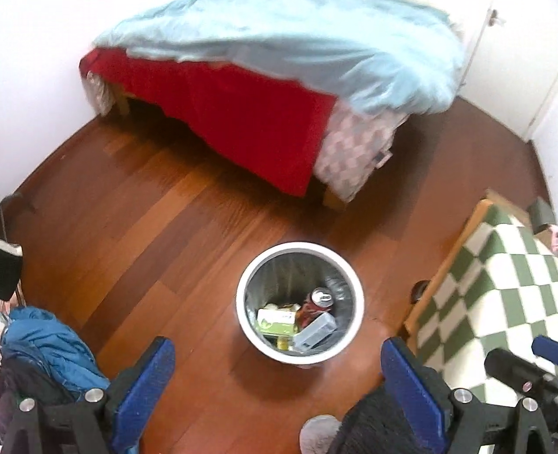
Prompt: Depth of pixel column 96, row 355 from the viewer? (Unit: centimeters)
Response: 60.9 centimeters.

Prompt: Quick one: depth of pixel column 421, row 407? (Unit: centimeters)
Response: 6.5 centimeters.

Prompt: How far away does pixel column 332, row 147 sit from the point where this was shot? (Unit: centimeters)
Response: 67.4 centimeters.

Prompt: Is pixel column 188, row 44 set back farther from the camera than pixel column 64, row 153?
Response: No.

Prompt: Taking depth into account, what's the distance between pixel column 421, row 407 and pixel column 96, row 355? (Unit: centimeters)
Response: 87.0 centimeters.

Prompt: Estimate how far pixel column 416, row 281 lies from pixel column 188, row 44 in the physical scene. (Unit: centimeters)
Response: 106.6 centimeters.

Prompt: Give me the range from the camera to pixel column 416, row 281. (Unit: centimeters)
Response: 80.6 centimeters.

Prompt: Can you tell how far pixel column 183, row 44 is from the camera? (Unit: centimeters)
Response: 68.8 centimeters.

